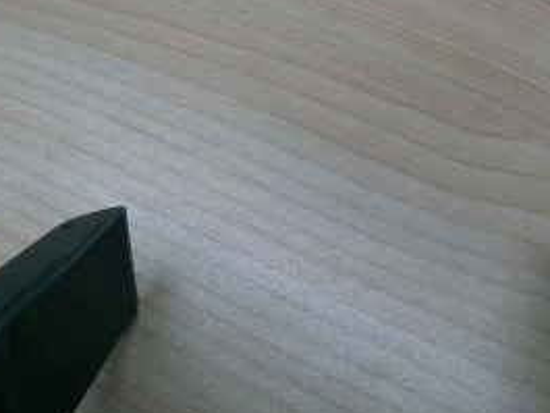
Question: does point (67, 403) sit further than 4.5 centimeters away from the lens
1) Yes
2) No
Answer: 1) Yes

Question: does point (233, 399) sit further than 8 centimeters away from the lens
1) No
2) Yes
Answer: 2) Yes

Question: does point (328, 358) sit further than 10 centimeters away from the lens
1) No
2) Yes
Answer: 2) Yes

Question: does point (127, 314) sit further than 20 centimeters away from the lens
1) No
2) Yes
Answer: 1) No

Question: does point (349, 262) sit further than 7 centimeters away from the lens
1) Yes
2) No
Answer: 1) Yes

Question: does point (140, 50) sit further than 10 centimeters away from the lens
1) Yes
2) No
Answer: 1) Yes

